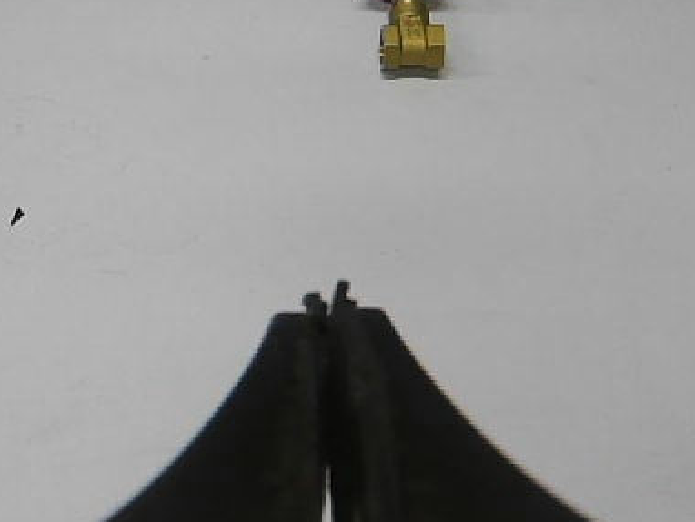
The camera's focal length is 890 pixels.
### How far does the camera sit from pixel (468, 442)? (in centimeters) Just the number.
8.7

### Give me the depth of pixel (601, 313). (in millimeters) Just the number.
401

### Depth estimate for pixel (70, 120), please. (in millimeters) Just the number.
452

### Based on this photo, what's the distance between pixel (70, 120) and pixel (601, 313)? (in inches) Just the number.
10.9

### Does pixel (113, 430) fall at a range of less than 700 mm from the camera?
Yes.

